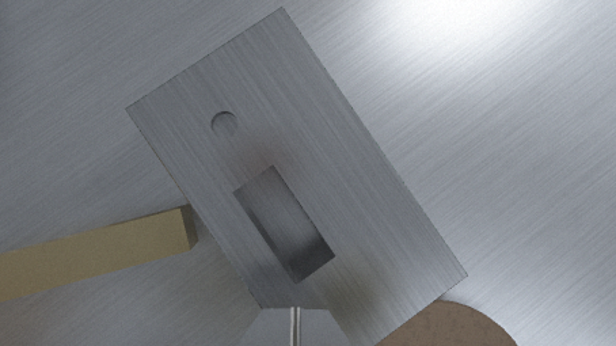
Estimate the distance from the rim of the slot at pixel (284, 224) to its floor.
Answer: 1 inch
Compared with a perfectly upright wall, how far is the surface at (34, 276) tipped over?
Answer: 90 deg
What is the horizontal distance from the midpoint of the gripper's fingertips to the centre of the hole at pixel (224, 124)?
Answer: 2 inches
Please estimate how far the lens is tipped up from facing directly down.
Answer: 6 deg
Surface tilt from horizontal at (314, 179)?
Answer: 0 deg
